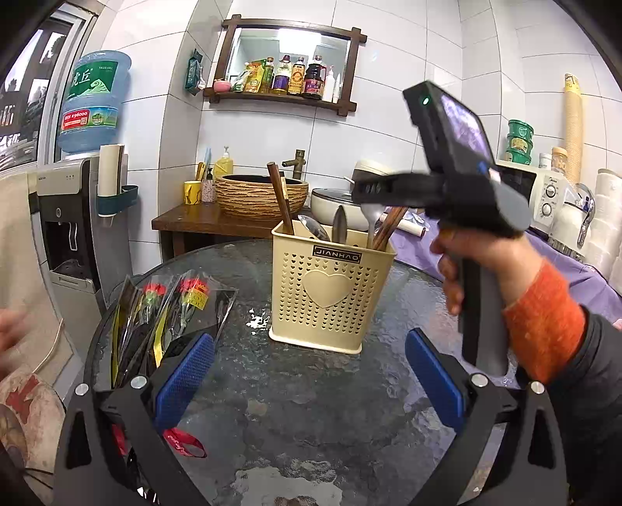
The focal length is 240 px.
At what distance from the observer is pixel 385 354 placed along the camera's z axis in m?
0.326

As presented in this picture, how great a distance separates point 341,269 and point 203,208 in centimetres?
90.0

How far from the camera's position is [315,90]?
0.901m

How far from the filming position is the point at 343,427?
0.208 meters

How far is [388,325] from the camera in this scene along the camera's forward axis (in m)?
0.396

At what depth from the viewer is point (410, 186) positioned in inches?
5.46

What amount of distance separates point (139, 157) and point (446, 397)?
1.052 meters

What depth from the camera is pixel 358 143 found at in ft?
3.767

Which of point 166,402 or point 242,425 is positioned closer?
point 166,402

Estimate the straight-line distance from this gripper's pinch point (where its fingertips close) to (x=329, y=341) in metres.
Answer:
0.198

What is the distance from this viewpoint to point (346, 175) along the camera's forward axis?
121.6 cm

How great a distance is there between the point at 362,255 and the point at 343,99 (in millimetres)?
1126

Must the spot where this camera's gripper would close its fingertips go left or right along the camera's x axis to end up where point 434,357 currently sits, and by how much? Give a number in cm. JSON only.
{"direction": "right", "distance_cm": 5.2}

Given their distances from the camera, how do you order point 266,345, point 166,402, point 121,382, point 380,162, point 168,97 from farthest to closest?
point 380,162
point 168,97
point 266,345
point 121,382
point 166,402

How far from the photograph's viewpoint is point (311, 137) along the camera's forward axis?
1113 millimetres

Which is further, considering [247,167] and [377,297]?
[247,167]

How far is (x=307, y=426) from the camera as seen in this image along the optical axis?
0.674 feet

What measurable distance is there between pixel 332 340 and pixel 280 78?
1156mm

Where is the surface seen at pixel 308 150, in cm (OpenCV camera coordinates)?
(-1.0, -58.6, 113.9)

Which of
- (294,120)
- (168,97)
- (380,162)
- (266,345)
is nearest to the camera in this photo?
(266,345)

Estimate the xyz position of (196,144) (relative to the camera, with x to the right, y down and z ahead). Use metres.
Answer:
(-0.594, -0.617, 1.023)

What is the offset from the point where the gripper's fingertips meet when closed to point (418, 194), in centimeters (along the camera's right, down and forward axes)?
(6.9, -7.8, 0.6)

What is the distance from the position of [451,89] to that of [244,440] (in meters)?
1.803

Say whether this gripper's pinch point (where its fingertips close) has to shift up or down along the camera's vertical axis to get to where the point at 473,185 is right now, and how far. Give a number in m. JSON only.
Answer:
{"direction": "up", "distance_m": 0.077}

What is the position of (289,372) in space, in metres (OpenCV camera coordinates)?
(-0.026, 0.137, 0.275)

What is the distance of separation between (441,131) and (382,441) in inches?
11.11

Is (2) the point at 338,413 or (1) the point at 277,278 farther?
(1) the point at 277,278
